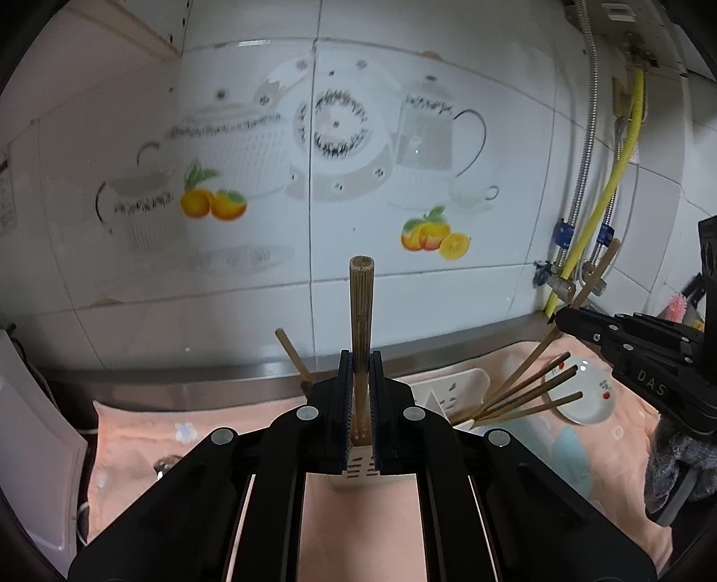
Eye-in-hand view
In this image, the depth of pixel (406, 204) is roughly 28.0 centimeters.
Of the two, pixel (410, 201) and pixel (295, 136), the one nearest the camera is pixel (295, 136).
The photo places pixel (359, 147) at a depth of 23.6 centimeters.
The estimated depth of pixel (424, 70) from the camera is 20.6 centimeters.
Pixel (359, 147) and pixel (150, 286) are 26.2 centimeters apart.
